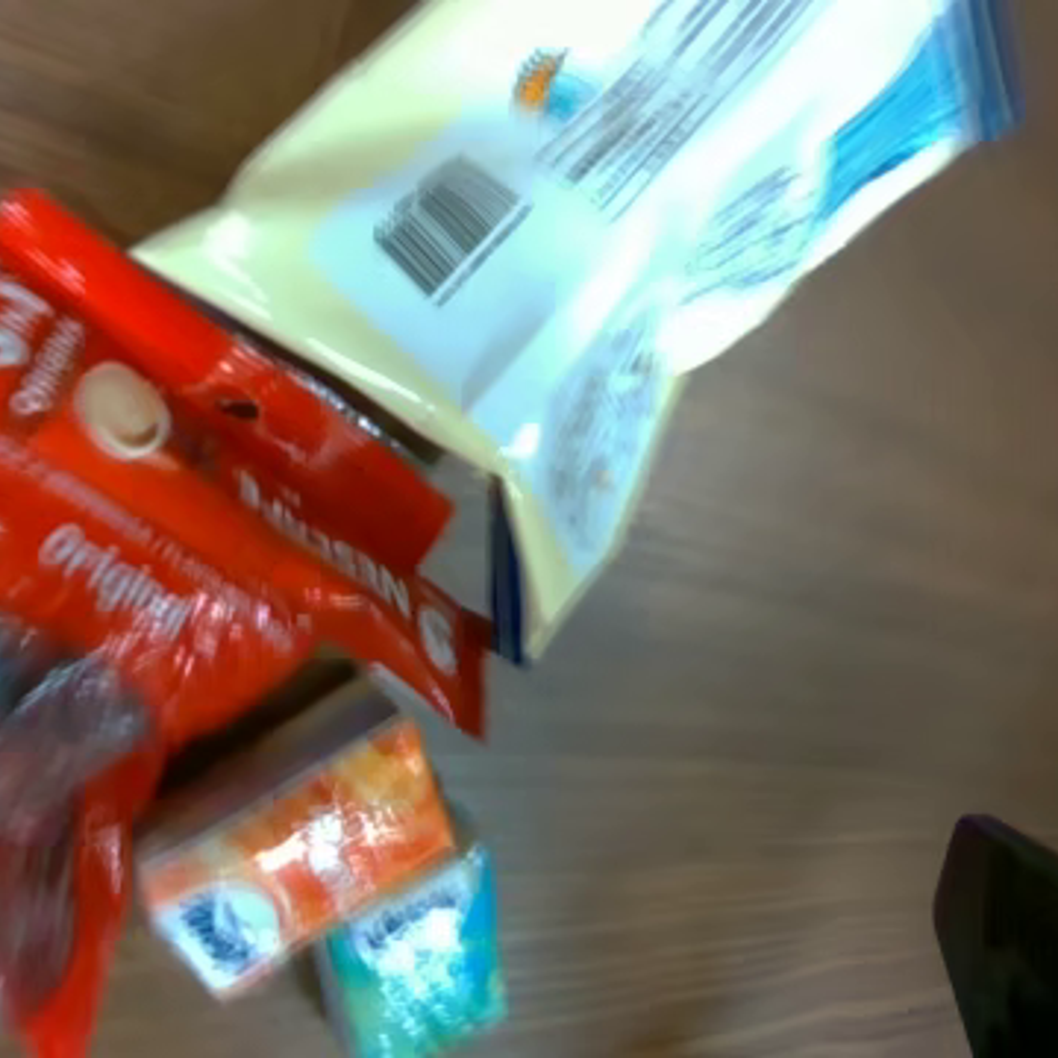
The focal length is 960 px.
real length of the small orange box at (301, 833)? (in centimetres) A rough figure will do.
7

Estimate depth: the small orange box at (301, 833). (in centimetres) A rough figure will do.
23

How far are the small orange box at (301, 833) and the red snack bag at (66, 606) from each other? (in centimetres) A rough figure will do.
9

